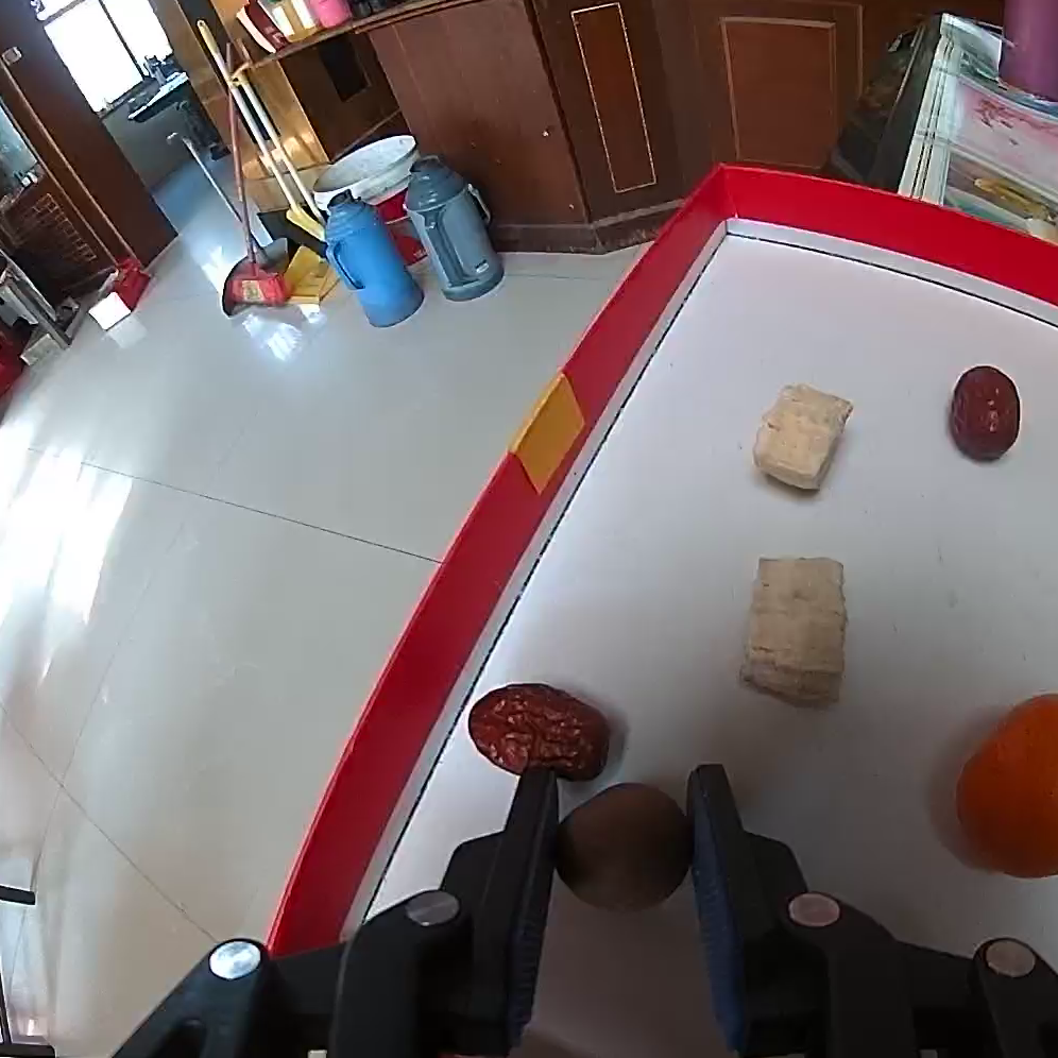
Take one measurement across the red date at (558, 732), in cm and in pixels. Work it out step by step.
Physical size ~ 3.0 cm
Edge pixels: (467, 723), (611, 738)
Apparent size = sqrt((611 - 467)**2 + (738 - 723)**2) = 145 px
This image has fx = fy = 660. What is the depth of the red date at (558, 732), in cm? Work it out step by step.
Depth = focal length * physical size / apparent size = 660 * 3.0 / 145 = 13.7 cm
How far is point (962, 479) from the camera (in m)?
0.146
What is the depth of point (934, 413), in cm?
15.6
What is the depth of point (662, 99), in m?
1.071
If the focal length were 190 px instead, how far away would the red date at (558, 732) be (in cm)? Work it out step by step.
Depth = focal length * physical size / apparent size = 190 * 3.0 / 145 = 3.9 cm
